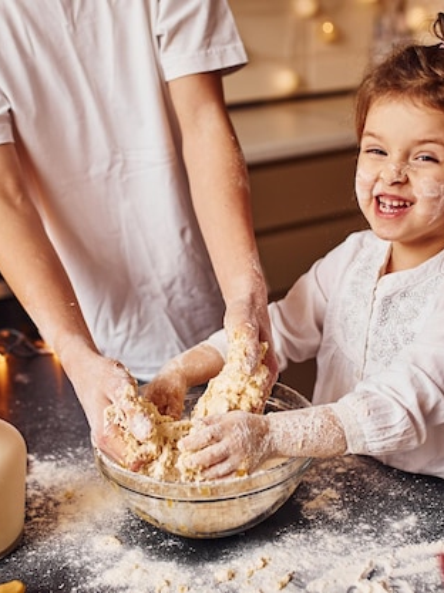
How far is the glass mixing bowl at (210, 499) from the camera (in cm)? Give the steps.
Opposite edges: (104, 477), (309, 404)
True size ≈ 23.3 cm
Apparent size = √((309 - 104)² + (477 - 404)²) = 218 px
Focal length ≈ 890 px
Distance from the camera = focal length × true size / apparent size = 890 × 23.3 / 218 = 95.1 cm
